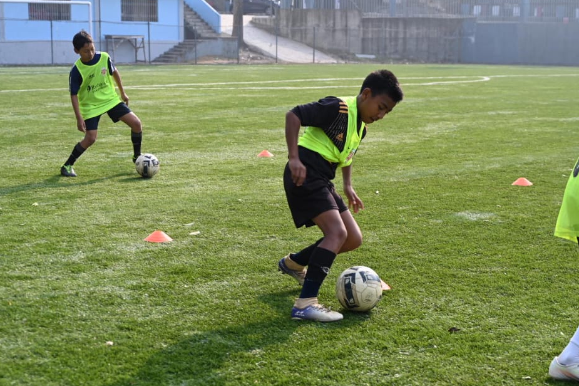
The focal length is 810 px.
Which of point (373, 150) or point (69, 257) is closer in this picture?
point (69, 257)

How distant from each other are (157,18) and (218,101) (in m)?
24.0

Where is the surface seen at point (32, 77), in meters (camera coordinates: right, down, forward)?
(-7.62, -3.42, 24.24)

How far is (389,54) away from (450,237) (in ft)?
130

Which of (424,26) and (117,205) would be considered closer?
(117,205)

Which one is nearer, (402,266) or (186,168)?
(402,266)

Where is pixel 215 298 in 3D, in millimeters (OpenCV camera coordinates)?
(-437, 625, 4803)

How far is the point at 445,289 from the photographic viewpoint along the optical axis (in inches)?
195

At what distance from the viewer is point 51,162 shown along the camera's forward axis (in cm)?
964

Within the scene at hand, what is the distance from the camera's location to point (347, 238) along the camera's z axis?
4823mm

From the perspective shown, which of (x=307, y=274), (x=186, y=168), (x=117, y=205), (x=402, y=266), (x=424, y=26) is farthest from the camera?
(x=424, y=26)

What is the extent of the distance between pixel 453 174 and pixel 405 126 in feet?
14.8

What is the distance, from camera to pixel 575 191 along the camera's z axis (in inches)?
145

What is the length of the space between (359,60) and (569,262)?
3812 cm

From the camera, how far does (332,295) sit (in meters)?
4.93

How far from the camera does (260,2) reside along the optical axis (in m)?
51.7

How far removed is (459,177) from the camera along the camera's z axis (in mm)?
8737

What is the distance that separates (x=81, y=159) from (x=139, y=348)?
6.33 metres

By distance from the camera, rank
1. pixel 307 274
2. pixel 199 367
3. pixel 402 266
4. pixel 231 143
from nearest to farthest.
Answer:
1. pixel 199 367
2. pixel 307 274
3. pixel 402 266
4. pixel 231 143

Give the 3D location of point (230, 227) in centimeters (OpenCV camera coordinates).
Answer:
(-48, 28, 654)

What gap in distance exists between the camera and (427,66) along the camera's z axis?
37.8 metres

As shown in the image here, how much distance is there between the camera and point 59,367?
148 inches

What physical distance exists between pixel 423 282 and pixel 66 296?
2.18 m
